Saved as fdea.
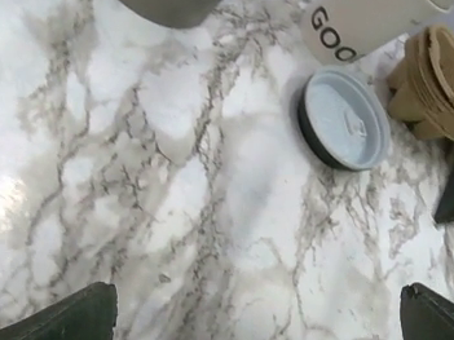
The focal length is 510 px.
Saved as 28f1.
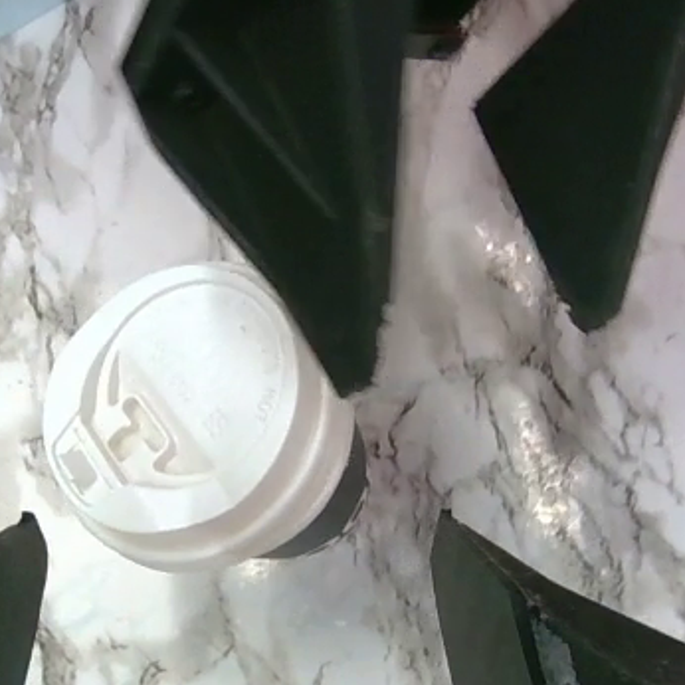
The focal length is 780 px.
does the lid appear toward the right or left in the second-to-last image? Right
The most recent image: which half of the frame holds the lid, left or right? Left
